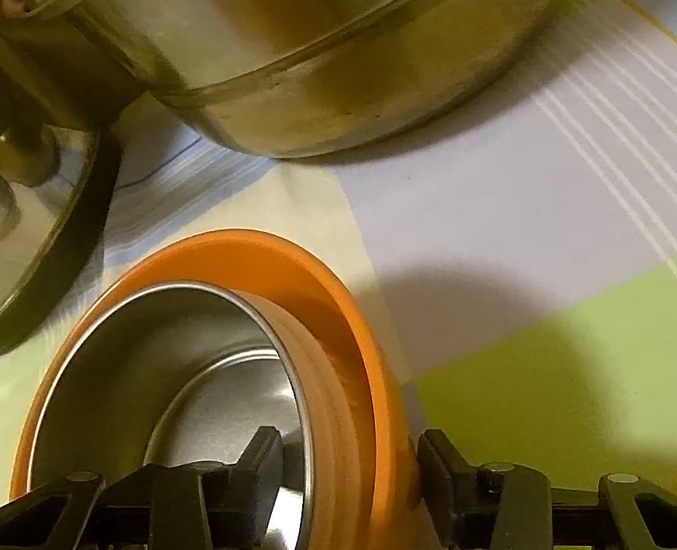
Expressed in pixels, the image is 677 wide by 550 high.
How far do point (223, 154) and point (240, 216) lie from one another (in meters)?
0.061

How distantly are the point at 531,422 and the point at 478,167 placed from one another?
111 mm

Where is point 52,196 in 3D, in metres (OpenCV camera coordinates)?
(-0.193, -0.055, 0.347)

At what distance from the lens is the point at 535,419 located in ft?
0.561

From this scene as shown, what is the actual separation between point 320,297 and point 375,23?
116 mm

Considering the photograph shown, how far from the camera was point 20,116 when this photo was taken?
0.337 metres

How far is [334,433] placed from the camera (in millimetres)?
114

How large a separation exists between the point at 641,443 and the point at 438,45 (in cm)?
16.1

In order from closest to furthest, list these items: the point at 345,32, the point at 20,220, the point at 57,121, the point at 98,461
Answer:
the point at 98,461
the point at 345,32
the point at 20,220
the point at 57,121

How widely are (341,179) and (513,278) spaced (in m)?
0.106

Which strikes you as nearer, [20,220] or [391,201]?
[391,201]

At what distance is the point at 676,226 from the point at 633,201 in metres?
0.020

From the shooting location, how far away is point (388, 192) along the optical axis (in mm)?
253

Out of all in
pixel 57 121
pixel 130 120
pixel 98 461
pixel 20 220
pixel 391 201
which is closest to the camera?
pixel 98 461

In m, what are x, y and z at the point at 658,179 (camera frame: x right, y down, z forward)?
(0.119, -0.037, 0.186)

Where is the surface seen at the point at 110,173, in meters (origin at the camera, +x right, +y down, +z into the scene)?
(-0.169, -0.076, 0.393)

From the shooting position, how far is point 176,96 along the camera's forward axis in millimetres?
250

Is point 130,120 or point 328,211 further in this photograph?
point 130,120

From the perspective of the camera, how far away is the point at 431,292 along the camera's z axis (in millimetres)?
216

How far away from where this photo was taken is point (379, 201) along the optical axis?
25.3 centimetres

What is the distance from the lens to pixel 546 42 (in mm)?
247

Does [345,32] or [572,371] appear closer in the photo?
[572,371]

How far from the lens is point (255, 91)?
22.2cm
